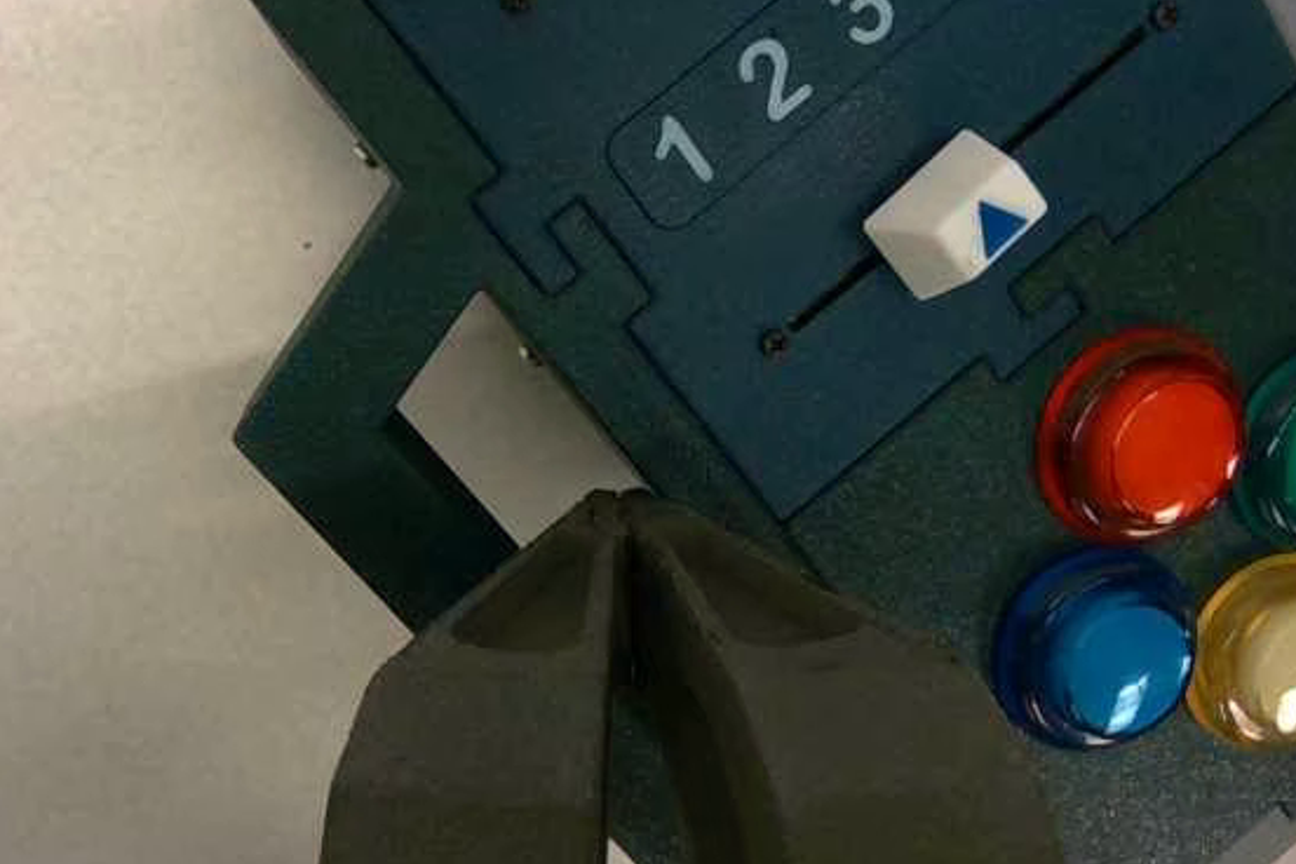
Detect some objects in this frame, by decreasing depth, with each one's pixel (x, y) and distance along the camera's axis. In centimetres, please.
1. blue push button: [1095, 649]; 14.7 cm
2. red push button: [1139, 437]; 14.1 cm

